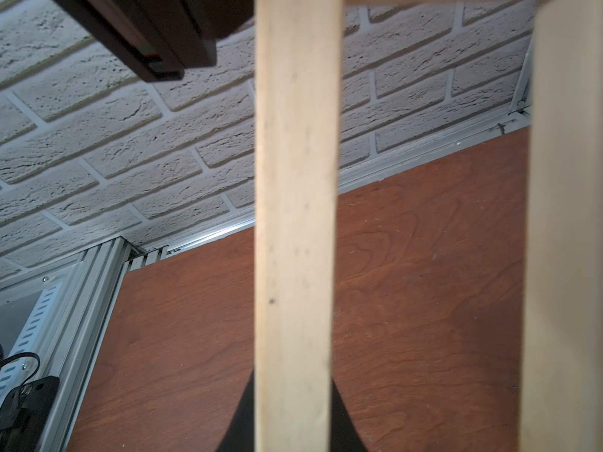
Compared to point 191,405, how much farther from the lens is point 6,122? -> It's 4.8 centimetres farther away.
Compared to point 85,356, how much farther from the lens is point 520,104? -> It's 7.2 centimetres farther away.
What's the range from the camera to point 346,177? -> Around 40.5 centimetres.
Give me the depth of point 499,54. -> Depth: 37.4 centimetres.
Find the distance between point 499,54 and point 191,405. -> Around 57.3 centimetres.
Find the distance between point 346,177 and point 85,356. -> Estimated: 43.6 centimetres.
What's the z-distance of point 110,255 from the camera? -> I'd say 42.3 centimetres.
